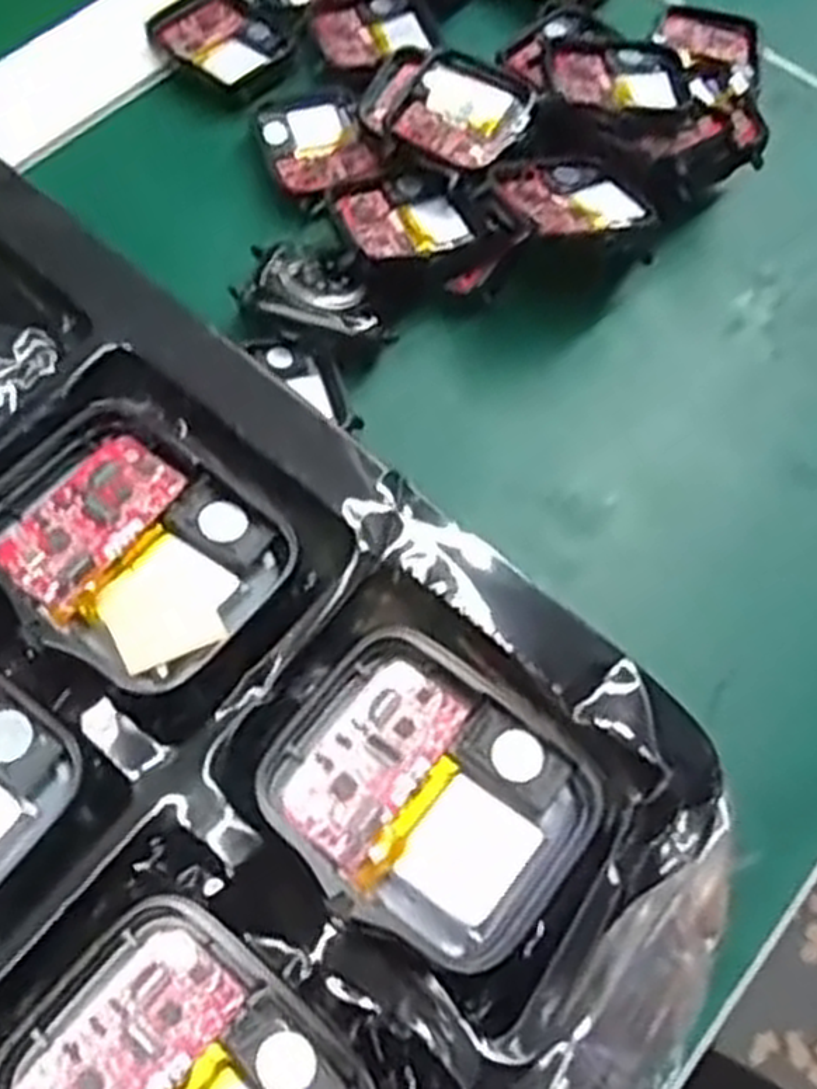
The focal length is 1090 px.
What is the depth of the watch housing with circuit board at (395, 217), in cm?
32.1
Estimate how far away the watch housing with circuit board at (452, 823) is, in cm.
15.5
